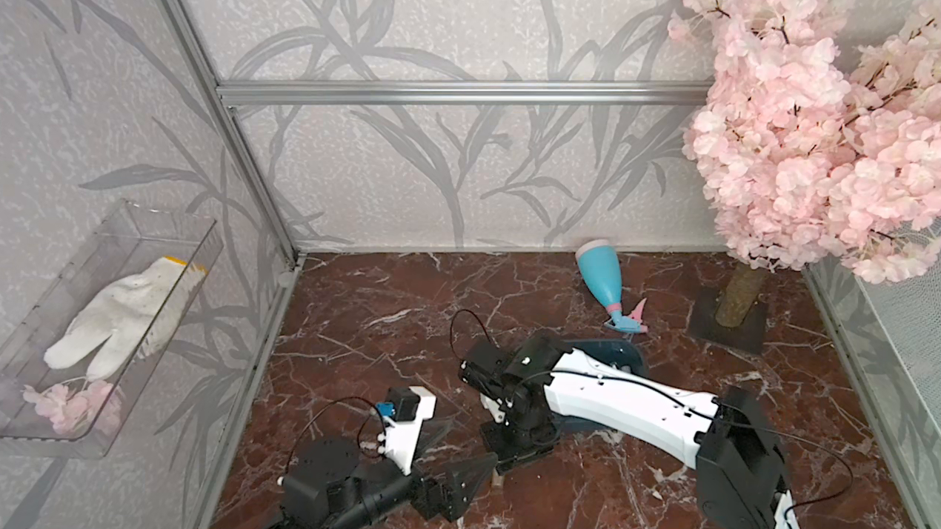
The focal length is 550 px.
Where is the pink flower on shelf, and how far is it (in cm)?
(98, 410), 56.8 cm
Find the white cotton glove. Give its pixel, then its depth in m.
(125, 318), 0.689 m
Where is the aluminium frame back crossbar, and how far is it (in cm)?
(631, 92), 121.7 cm
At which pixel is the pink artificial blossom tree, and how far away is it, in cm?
(803, 144), 71.6 cm
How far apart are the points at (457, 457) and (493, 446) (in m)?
0.201
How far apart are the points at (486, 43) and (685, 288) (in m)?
0.637
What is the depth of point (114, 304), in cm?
70.5
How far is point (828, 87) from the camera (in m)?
0.603
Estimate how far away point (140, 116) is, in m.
0.804
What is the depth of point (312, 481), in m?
0.510
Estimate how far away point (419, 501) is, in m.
0.616
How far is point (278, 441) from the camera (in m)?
0.947
